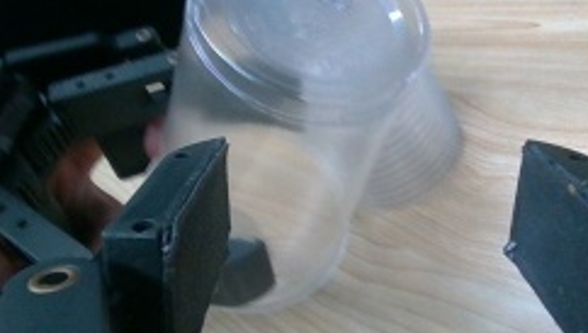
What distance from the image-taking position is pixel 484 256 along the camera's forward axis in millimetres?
216

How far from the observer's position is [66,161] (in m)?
0.197

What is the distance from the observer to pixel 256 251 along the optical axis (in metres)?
0.131

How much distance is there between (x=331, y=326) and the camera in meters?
0.238

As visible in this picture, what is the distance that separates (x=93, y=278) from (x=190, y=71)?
0.064 meters

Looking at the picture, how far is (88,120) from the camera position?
18.5 centimetres

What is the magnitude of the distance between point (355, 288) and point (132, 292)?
0.605 feet

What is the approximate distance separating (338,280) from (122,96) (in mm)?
132

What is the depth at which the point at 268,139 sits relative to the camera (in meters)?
0.117

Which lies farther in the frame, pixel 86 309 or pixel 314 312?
pixel 314 312

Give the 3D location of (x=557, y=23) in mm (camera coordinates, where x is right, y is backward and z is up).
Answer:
(145, -281, 79)

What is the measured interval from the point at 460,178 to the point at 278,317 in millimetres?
111

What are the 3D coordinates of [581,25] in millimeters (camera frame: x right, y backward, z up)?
(153, -270, 75)

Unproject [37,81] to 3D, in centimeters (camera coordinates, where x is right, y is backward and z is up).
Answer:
(-9.0, -18.9, 3.0)

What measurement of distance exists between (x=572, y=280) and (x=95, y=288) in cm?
7.0

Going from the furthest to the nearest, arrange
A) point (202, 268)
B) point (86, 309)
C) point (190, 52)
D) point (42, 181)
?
point (42, 181), point (190, 52), point (202, 268), point (86, 309)

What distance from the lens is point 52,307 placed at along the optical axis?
0.206 feet

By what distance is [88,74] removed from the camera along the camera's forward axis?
0.618 feet

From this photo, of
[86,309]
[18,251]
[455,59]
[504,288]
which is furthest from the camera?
[455,59]

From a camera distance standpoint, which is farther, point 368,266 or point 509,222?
point 368,266

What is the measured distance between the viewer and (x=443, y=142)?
0.248 m

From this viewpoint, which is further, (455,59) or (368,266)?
(455,59)

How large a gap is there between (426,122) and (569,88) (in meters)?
0.076
